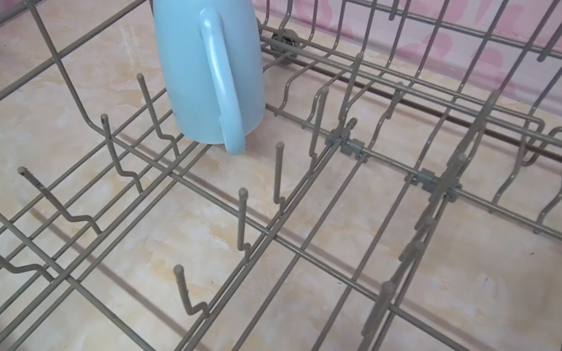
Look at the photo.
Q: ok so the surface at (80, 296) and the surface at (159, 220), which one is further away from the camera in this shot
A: surface at (159, 220)
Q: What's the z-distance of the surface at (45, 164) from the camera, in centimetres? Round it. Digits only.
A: 32
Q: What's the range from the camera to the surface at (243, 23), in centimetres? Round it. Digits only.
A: 25
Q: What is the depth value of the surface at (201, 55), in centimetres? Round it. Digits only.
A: 24
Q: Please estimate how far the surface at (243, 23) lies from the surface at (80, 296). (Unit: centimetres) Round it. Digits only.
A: 22
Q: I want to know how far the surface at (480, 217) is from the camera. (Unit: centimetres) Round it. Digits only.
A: 32
